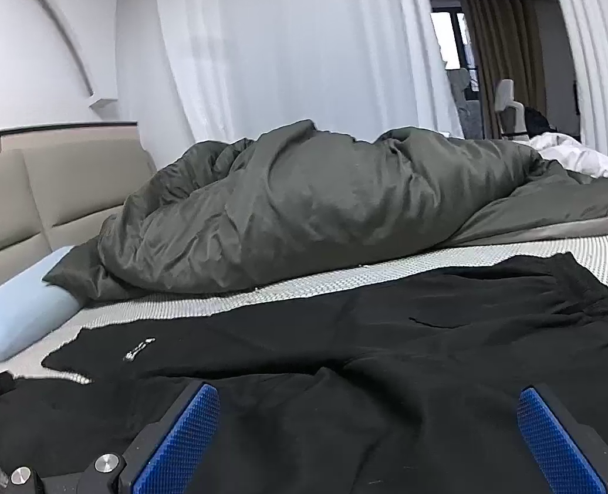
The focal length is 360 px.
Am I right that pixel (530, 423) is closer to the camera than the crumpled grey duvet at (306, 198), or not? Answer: yes
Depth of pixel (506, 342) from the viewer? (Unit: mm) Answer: ~280 mm
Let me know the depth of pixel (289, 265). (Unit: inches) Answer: ~28.6 in
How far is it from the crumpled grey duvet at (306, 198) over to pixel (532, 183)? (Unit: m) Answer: ~0.545 m
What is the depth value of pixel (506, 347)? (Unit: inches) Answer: ~10.7 in
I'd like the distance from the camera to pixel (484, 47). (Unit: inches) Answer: ~142.2 in
